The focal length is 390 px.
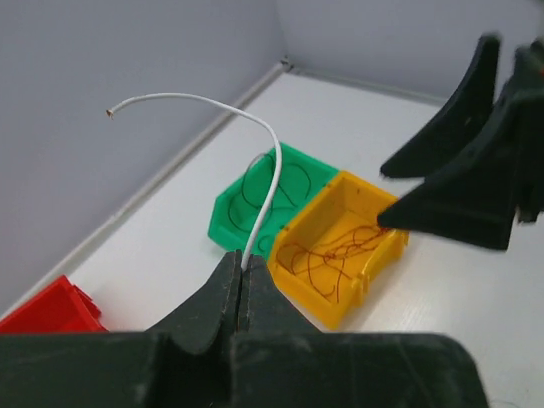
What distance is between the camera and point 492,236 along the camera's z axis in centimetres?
23.0

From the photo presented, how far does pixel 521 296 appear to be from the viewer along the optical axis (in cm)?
47.4

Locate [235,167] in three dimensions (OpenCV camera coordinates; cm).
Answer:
(-6.8, -6.7, 72.8)

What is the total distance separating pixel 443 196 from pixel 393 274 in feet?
1.052

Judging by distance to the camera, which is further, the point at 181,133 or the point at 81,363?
the point at 181,133

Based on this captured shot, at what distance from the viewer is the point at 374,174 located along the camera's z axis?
649 mm

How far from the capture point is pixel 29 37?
0.508 m

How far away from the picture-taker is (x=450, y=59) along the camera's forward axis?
0.721 meters

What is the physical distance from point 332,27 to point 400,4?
156 mm

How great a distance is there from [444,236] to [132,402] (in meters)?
0.242

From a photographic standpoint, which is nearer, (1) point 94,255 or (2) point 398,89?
(1) point 94,255

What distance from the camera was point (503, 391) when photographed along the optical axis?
413 mm

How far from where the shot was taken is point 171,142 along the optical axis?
0.770 metres

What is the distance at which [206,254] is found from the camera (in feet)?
1.994

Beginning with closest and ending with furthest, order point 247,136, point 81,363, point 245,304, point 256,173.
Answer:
1. point 81,363
2. point 245,304
3. point 256,173
4. point 247,136

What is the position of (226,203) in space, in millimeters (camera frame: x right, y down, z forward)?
(-67, 0, 576)

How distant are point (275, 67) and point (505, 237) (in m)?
0.789

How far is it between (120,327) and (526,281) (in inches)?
21.41

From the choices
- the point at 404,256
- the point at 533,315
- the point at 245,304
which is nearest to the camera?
the point at 245,304

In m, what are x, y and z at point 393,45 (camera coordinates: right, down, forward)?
(0.235, -0.306, 0.770)

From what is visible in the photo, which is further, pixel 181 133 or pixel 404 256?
pixel 181 133

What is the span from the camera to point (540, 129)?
0.193 metres

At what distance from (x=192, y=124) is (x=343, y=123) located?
0.986 feet
